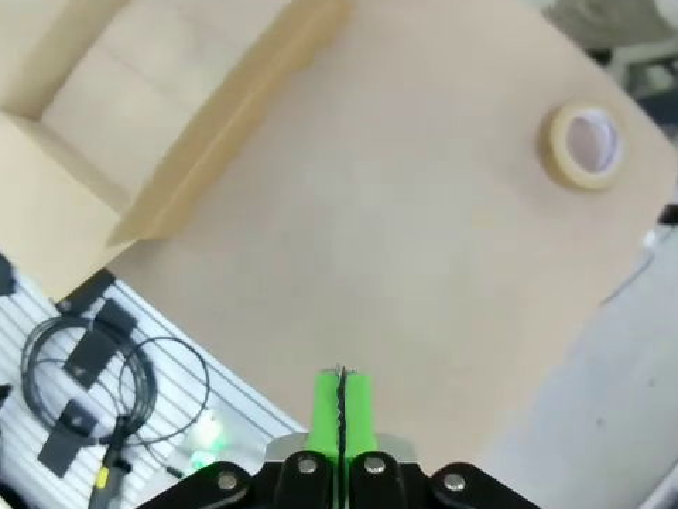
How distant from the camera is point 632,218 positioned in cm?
59.9

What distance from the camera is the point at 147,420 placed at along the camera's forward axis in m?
0.751

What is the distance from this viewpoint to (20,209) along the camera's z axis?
42.3 centimetres

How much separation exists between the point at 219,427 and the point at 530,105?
0.646 m

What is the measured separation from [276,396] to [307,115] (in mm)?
339

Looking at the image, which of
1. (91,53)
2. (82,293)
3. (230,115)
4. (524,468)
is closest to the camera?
(230,115)

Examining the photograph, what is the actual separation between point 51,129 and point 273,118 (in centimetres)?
29.6

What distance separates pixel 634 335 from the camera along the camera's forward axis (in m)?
1.589

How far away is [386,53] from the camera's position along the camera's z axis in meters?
0.583

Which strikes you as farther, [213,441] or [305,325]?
[213,441]

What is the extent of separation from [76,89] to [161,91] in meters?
0.121

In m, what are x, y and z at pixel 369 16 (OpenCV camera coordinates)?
(0.039, -0.290, 0.579)

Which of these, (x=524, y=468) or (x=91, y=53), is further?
(x=524, y=468)

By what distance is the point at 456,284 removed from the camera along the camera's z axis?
23.64 inches

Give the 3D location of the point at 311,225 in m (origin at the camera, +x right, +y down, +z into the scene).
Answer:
(-0.032, -0.034, 0.593)

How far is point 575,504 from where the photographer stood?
1629mm

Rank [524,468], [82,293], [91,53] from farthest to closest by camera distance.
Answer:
[524,468], [82,293], [91,53]

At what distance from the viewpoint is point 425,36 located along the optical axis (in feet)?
1.910

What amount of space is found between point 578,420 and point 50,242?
68.23 inches

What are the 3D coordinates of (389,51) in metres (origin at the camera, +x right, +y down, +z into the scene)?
(0.062, -0.244, 0.583)

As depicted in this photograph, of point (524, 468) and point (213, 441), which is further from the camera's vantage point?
point (524, 468)

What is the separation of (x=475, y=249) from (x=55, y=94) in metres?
0.570

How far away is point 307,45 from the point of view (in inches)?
20.66
